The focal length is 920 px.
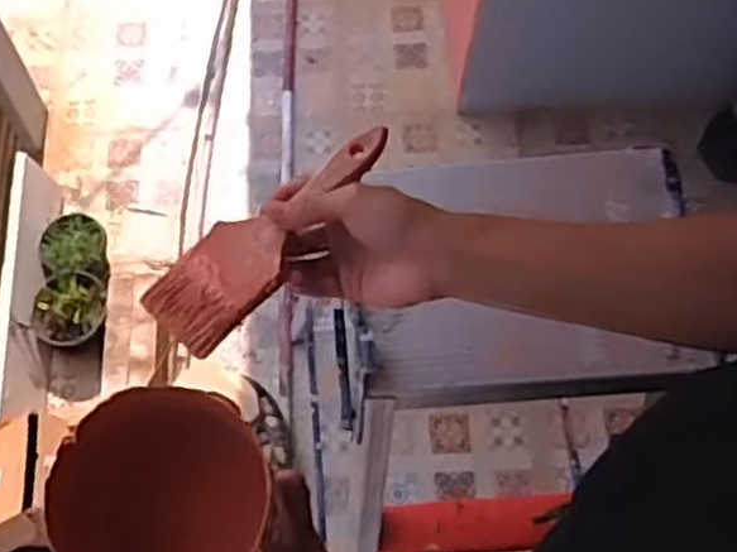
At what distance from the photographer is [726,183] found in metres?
2.739

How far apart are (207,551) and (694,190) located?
8.641ft

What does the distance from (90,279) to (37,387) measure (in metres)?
0.352

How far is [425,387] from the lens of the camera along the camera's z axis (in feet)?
2.408

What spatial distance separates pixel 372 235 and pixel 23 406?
2.205 meters

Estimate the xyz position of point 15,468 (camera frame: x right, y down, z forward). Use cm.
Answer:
(-86.5, 47.3, 221.8)

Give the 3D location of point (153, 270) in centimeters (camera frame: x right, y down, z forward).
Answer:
(-66.6, -1.5, 281.3)

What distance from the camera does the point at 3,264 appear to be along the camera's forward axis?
2.599 metres

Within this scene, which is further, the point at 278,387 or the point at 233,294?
the point at 278,387

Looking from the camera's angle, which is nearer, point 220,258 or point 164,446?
point 164,446

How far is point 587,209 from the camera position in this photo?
0.807 metres

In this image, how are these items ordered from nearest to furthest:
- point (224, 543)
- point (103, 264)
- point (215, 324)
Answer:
point (224, 543) → point (215, 324) → point (103, 264)

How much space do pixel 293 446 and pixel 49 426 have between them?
666mm

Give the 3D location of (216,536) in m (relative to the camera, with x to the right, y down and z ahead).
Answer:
(-0.057, 0.098, 0.348)

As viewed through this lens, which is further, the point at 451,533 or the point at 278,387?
the point at 278,387

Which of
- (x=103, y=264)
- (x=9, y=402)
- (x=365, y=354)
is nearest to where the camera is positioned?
(x=365, y=354)

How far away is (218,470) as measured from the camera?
0.362 m

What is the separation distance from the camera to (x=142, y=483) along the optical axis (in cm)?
35.7

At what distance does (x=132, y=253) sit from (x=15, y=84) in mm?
632

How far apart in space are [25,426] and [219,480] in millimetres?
2132

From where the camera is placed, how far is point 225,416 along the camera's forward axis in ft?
1.228

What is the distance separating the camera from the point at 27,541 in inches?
85.26

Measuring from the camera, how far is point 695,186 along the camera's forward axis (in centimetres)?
275.4
